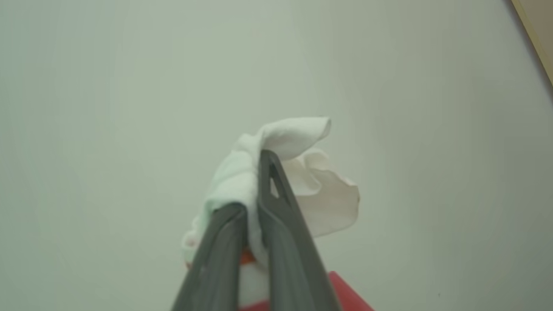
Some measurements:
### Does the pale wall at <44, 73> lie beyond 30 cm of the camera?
yes

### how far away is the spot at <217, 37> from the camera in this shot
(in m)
0.482 m

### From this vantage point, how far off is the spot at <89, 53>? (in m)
0.419 m

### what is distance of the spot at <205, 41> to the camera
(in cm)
47.5 cm

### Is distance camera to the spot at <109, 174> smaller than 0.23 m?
no

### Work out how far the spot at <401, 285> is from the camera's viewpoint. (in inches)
19.7 in

